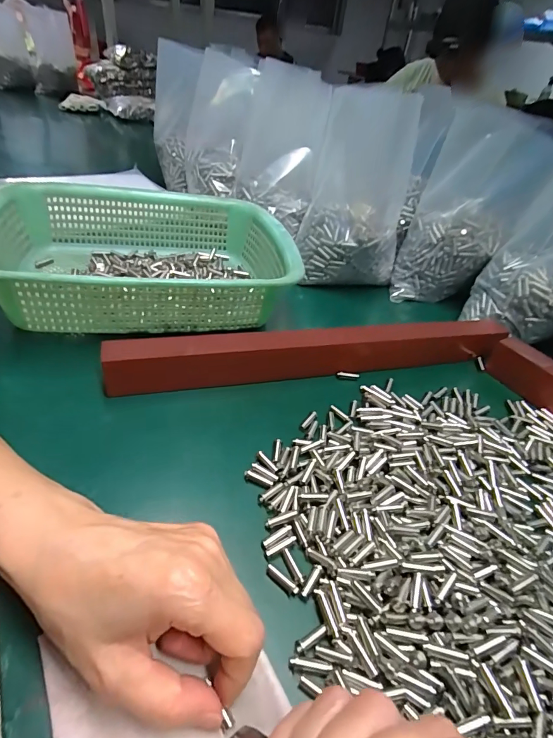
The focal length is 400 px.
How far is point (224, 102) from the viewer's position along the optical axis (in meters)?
0.614

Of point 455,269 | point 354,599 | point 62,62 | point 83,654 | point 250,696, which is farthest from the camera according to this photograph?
point 62,62

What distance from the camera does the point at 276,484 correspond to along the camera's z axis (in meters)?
0.274

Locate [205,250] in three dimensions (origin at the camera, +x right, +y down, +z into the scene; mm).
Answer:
(-95, -158, 533)

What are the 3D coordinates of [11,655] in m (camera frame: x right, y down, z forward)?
(-0.122, 0.132, 0.184)

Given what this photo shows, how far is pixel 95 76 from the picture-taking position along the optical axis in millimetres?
1223

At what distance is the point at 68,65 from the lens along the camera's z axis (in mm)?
1283

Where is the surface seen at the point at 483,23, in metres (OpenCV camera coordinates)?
(0.522, -0.872, 1.005)

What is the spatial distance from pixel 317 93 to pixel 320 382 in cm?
39.6

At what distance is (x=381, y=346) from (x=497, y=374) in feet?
0.449

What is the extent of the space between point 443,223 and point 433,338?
0.179m

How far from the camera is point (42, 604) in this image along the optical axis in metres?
0.164

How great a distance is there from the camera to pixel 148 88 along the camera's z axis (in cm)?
126.4

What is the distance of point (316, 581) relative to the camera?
0.741 feet

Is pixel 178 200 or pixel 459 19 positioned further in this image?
pixel 459 19

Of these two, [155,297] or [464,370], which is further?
[464,370]

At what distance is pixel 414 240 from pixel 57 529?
19.50 inches

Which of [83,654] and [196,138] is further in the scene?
[196,138]

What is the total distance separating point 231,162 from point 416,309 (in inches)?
14.43

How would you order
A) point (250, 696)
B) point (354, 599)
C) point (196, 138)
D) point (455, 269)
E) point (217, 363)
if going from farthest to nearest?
point (196, 138), point (455, 269), point (217, 363), point (354, 599), point (250, 696)

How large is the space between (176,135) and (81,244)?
326 millimetres

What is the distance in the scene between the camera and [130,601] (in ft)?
0.520

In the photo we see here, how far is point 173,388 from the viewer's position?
33.6cm
